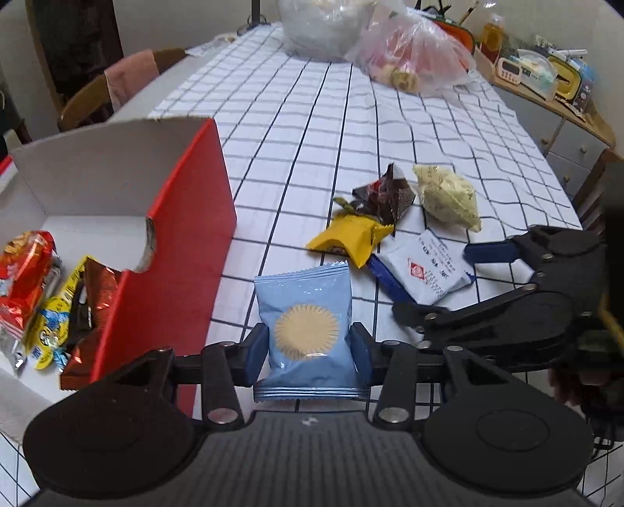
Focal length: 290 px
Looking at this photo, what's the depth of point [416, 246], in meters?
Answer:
0.227
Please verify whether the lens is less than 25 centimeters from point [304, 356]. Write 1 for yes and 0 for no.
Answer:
1
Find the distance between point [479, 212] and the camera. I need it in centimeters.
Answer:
27.7
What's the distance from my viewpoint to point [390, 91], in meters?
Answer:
0.438
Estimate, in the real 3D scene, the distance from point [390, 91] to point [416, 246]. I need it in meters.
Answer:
0.358
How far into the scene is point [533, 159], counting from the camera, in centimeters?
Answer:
36.4
